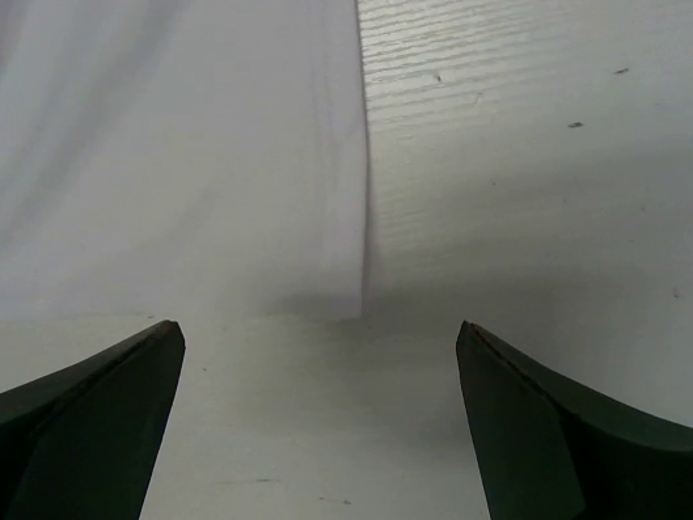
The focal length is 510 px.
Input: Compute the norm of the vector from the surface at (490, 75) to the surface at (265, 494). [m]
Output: 0.215
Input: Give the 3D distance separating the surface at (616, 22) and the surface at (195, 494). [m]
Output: 0.276
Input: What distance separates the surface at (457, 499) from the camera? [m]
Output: 0.231
